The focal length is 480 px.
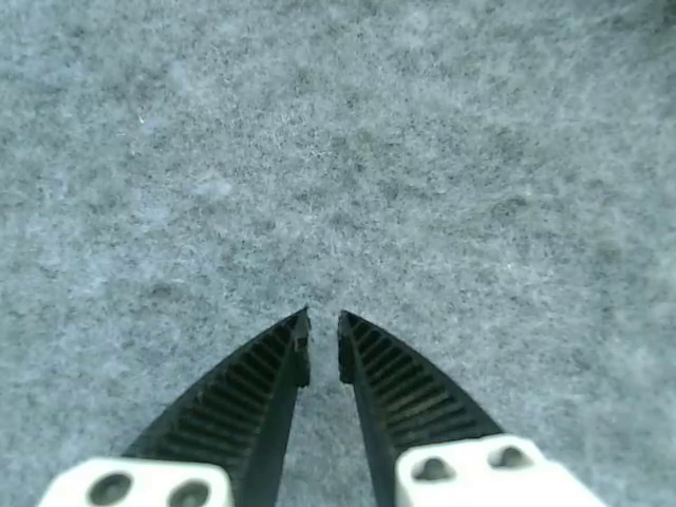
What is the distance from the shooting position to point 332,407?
13.3cm

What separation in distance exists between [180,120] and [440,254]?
0.085 metres

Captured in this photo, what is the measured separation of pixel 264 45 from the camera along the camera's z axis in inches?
5.48

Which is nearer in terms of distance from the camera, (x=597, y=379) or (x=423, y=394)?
(x=423, y=394)

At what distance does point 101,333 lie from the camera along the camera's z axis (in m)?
0.139

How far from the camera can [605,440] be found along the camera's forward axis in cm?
12.6

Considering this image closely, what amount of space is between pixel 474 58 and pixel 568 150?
0.036 metres

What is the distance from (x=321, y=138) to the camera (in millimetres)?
137

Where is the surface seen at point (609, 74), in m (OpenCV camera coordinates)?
(0.075, -0.049, 0.132)

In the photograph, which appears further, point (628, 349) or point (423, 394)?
point (628, 349)

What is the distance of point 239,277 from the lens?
5.38 inches

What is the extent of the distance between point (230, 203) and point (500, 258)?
0.077 m

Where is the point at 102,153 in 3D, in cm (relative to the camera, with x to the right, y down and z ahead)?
(-7.0, -3.0, 14.2)

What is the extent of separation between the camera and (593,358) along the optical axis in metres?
0.128

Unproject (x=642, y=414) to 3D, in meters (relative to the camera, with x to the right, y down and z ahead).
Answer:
(0.080, 0.042, 0.126)

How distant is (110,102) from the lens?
142mm

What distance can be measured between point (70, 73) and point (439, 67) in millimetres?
110

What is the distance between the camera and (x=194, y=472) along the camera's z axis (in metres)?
0.068

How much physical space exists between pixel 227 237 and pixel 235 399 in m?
0.057

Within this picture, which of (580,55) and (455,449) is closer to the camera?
(455,449)
